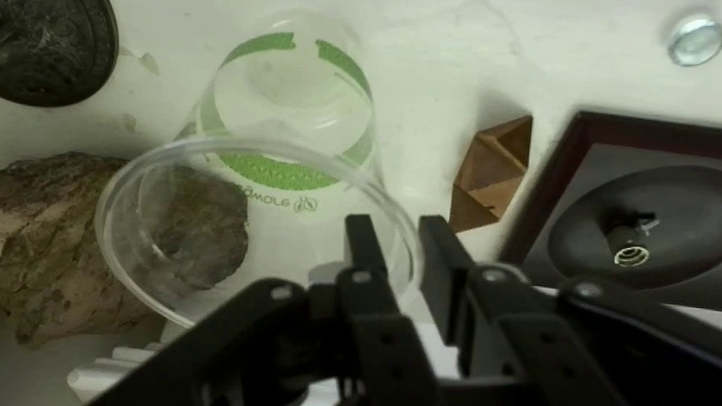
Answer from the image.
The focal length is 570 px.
breadth of the small glassy disc @ 696,40 (m): 0.018
viewer distance to the small glassy disc @ 696,40 (m): 0.206
